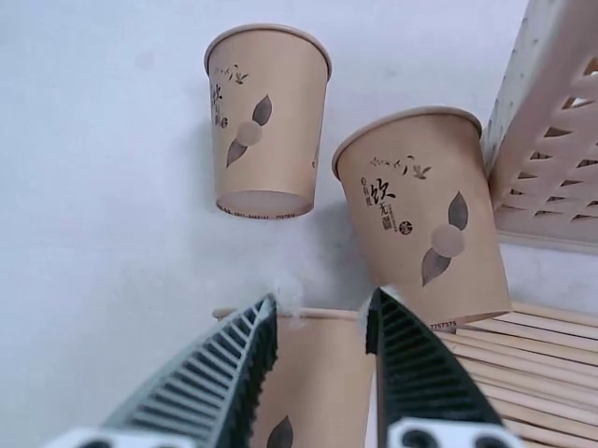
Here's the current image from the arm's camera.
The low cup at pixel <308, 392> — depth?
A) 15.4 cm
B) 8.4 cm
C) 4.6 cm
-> A
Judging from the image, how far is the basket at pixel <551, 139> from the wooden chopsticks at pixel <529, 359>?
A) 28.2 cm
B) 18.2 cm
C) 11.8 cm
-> C
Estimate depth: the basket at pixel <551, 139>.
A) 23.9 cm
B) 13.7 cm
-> B
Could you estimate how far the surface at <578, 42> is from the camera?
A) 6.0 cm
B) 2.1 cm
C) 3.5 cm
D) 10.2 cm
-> D
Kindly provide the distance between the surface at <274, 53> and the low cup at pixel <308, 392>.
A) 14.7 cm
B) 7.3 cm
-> A
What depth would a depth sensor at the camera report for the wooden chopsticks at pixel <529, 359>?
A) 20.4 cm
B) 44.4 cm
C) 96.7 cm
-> A
